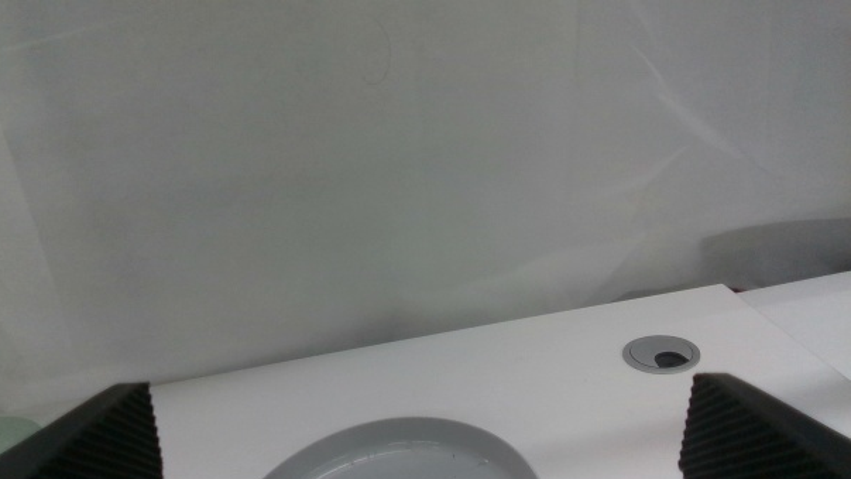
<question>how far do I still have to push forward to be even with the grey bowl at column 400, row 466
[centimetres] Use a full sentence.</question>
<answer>For the fingertips to be even with the grey bowl at column 400, row 466, the arm must advance 25.0 centimeters.</answer>
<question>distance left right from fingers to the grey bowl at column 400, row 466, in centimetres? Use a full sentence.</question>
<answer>For the fingers to line up with the grey bowl at column 400, row 466, the hand should shift 0.7 centimeters left.</answer>
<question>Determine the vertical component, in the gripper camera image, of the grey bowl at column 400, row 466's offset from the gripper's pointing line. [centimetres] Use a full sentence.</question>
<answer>The up/down offset of the grey bowl at column 400, row 466 from the tool axis, in the end effector's frame, is 21.0 centimeters down.</answer>
